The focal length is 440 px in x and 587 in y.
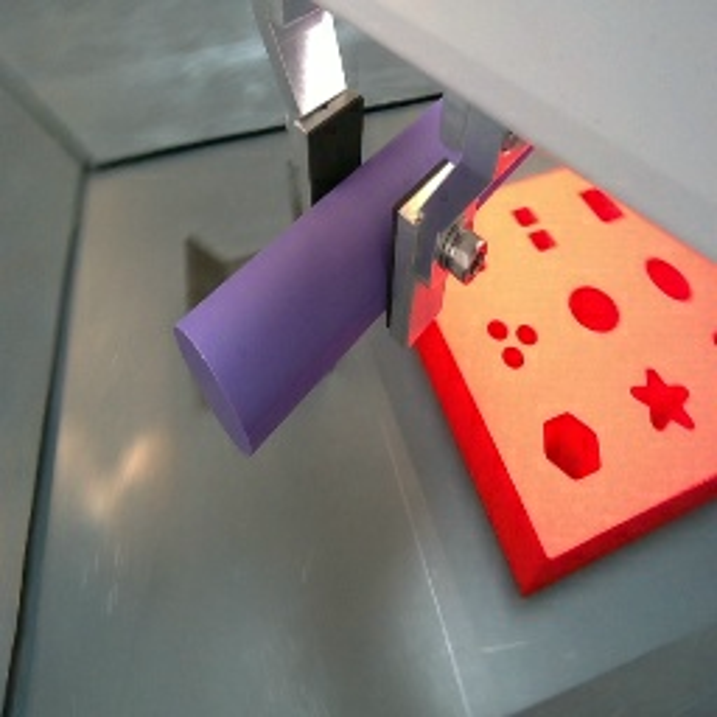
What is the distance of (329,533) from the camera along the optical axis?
294 millimetres

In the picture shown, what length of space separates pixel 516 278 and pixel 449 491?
0.435 ft

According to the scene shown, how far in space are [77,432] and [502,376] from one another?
0.32m

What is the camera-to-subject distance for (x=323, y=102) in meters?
0.14

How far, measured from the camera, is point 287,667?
0.837 feet

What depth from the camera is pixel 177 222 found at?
1.490 ft

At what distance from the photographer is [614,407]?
0.28m

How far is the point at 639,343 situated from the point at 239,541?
11.55 inches

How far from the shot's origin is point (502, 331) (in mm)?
309

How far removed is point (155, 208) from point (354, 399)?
28.4 centimetres

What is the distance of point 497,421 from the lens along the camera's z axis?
0.27m

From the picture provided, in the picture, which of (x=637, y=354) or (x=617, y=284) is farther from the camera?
(x=617, y=284)

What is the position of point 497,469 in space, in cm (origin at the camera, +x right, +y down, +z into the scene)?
(9.1, 5.1, 27.0)

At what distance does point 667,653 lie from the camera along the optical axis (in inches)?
9.67

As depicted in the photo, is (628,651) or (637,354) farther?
(637,354)

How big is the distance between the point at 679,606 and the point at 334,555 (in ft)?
0.70

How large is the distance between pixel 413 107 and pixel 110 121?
362 mm

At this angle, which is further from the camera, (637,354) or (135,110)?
(135,110)

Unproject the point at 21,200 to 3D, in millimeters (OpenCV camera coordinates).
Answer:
(-317, -114, 417)

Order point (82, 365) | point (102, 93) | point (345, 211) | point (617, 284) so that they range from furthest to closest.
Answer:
1. point (102, 93)
2. point (82, 365)
3. point (617, 284)
4. point (345, 211)

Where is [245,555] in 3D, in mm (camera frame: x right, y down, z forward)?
(-69, 98, 287)

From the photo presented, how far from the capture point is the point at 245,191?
0.48 m

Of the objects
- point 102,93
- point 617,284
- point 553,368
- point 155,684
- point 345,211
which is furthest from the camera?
point 102,93
